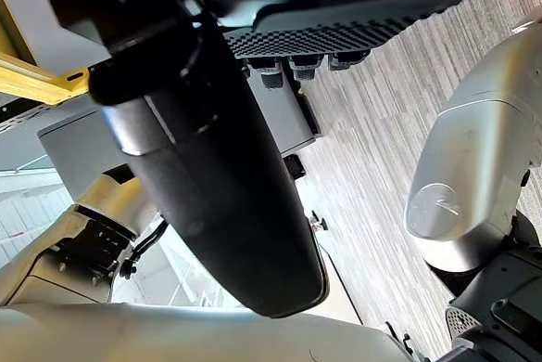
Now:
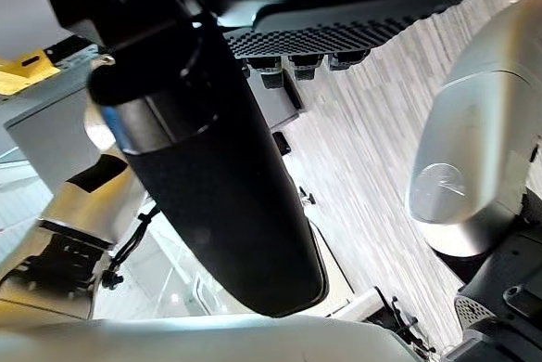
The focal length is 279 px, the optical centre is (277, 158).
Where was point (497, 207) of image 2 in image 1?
[489, 227]
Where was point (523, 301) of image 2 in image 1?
[508, 313]
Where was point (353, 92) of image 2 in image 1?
[370, 120]
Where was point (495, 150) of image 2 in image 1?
[490, 175]
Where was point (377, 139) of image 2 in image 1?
[392, 167]
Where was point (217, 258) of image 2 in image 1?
on the gripper
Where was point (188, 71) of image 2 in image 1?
on the gripper
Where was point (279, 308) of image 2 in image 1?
on the gripper
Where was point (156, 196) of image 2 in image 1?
on the gripper
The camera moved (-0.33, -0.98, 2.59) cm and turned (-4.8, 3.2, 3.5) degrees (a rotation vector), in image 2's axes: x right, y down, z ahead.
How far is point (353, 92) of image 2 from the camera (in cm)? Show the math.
Match in image 1: (370, 120)
Lens distortion: small
Without the rotation = (370, 120) rotated by (4.8, -3.2, -3.5) degrees = (351, 92)
Parallax in x = 351 - 353 = -2 px, too small to triangulate
Estimated depth ~ 100.1 cm
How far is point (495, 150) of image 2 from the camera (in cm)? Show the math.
Match in image 1: (490, 175)
Lens distortion: small
Without the rotation = (490, 175) rotated by (4.8, -3.2, -3.5) degrees = (466, 139)
Parallax in x = 466 - 495 = -29 px
Pixels from centre = 466 - 277 = 189 px
Depth = (focal length * move right - pixels from centre * move ahead) / parallax = (279 * (-0.33) - 189 * 2.59) / (-29) = (-92.07 - 489.51) / (-29) = -581.58 / (-29) = 20.1 cm
